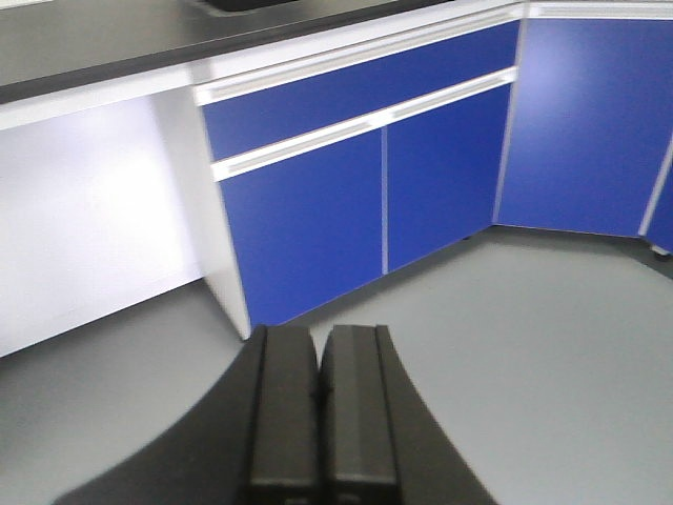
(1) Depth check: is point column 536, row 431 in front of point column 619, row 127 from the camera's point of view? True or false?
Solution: True.
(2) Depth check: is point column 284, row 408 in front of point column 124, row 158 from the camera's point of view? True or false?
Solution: True.
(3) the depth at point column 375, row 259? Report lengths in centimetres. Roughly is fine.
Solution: ~128 centimeters.
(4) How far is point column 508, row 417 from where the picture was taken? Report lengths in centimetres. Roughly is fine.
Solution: ~112 centimeters.
